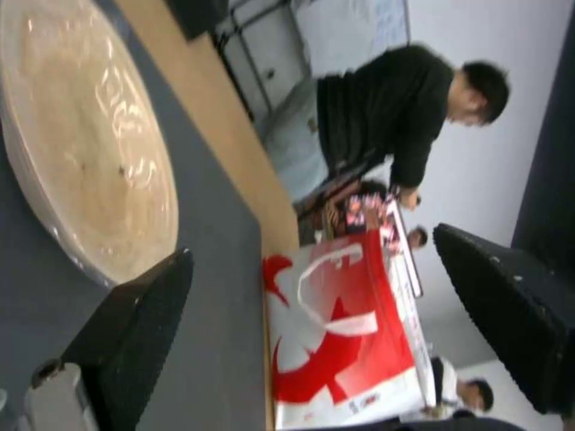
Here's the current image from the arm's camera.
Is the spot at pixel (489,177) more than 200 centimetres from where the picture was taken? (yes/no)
yes
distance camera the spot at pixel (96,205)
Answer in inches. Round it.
roughly 10 inches
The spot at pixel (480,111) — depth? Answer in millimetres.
roughly 1169 millimetres
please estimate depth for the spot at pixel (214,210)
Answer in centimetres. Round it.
roughly 51 centimetres
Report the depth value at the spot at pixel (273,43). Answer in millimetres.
roughly 2475 millimetres
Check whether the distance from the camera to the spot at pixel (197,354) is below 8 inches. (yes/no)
no
